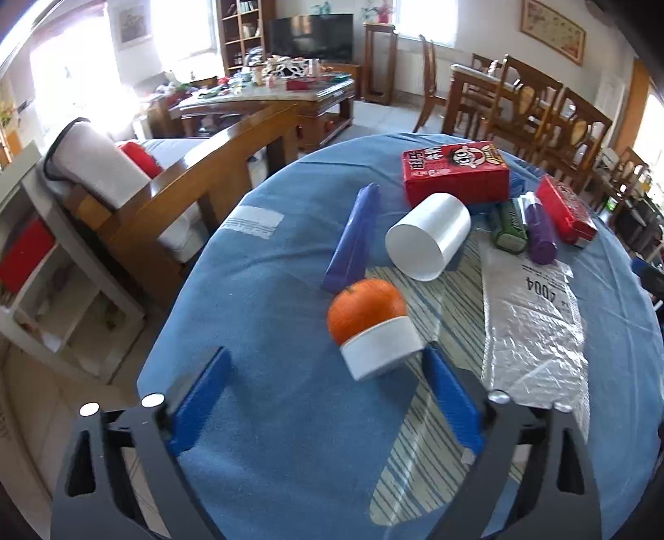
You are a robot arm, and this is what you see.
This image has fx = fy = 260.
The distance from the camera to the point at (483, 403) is seven centimetres.
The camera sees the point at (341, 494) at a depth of nine centimetres.
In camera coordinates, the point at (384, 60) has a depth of two hundred thirty-three centimetres.
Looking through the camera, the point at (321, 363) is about thirteen centimetres away.
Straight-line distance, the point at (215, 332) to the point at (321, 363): six centimetres.
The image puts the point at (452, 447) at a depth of ten centimetres.
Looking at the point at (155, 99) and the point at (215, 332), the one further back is the point at (155, 99).
